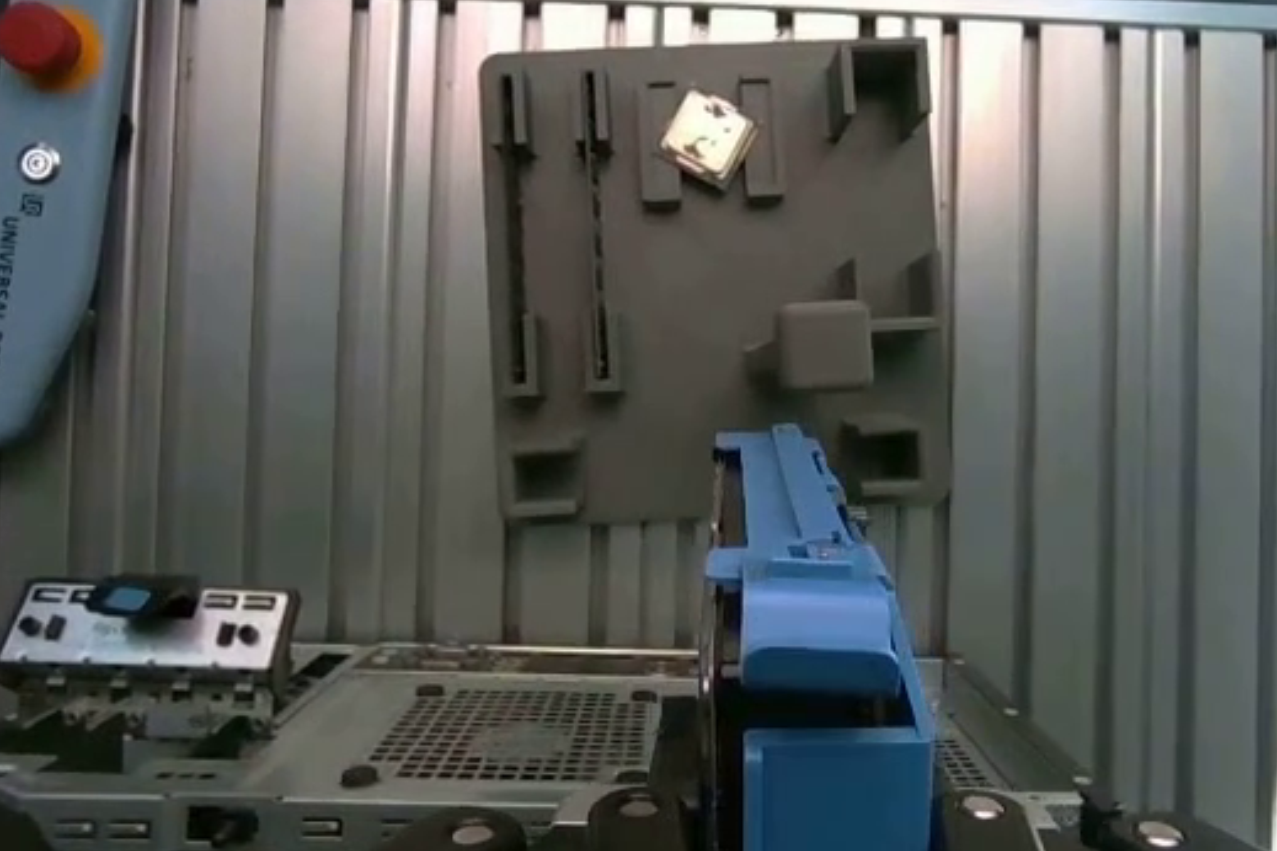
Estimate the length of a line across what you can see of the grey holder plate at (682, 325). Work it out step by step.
Actual span ≈ 20.5 cm
Edge pixels: (487, 301), (946, 273)
Span in pixels = √((946 − 487)² + (301 − 273)²) = 460 px
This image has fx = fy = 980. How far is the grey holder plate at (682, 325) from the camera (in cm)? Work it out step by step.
Depth = focal length × actual span / span in pixels = 980 × 20.5 / 460 = 43.7 cm
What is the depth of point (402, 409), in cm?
44.8
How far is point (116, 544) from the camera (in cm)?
44.1
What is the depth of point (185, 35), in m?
0.451
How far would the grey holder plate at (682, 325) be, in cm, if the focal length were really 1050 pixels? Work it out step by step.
Depth = focal length × actual span / span in pixels = 1050 × 20.5 / 460 = 46.8 cm
